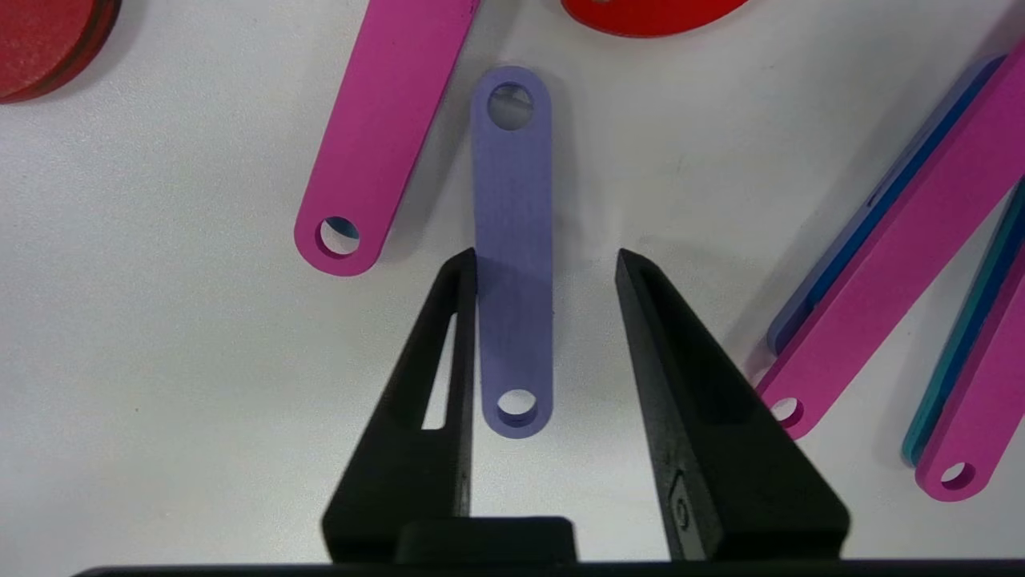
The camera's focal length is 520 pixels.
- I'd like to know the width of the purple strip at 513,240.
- 1.8 cm
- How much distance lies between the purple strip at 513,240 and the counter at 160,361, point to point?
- 9.8 cm
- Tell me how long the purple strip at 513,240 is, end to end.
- 8.7 cm
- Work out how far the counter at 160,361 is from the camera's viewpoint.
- 13.4 cm
